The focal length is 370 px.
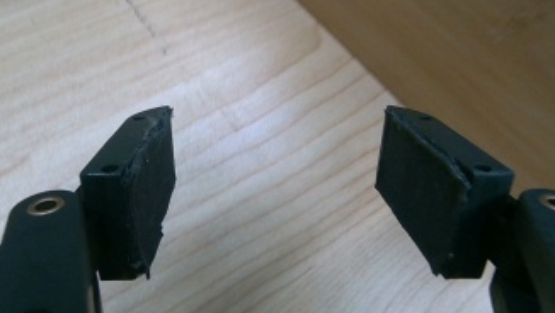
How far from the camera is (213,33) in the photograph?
15.9 centimetres

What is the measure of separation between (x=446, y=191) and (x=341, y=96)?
0.08 m

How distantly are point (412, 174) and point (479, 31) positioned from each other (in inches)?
2.29

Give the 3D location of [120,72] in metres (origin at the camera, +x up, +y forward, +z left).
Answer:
(0.034, 0.142, 0.063)

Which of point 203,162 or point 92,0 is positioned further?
point 92,0

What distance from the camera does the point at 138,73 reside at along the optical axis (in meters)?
0.14

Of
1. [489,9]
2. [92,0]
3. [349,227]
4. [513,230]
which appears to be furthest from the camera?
[92,0]

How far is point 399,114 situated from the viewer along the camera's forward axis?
0.10 m

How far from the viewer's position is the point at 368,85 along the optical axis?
0.16 metres

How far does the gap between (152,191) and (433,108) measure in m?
0.11

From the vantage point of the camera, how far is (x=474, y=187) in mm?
74

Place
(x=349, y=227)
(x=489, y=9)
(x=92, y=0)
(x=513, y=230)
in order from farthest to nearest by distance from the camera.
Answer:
(x=92, y=0), (x=349, y=227), (x=489, y=9), (x=513, y=230)

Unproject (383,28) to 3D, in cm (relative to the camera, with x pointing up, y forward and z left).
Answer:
(5.0, 14.4, -4.1)

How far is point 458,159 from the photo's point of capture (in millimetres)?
78

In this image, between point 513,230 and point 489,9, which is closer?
point 513,230

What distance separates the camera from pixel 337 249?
127mm

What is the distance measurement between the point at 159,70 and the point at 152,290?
84 mm

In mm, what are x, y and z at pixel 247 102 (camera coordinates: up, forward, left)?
(21, 146, 12)

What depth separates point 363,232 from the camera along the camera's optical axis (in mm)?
131

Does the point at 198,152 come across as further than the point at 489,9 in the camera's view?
Yes

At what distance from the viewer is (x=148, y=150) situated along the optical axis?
0.08m

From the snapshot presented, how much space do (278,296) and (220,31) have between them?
111 mm
